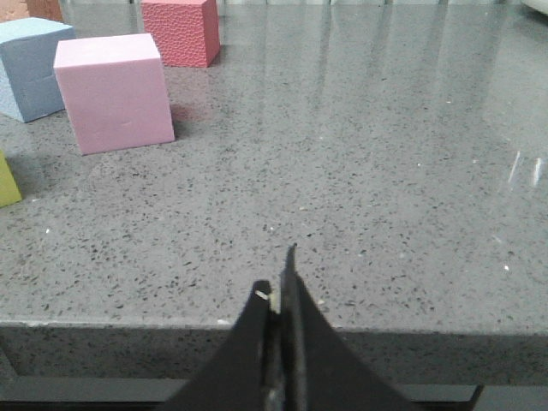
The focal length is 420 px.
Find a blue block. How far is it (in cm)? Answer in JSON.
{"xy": [31, 68], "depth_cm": 31.7}
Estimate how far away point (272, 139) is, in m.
0.30
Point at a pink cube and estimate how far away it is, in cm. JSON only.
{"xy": [116, 91], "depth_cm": 26.8}
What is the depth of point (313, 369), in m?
0.07
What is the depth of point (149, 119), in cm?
28.6
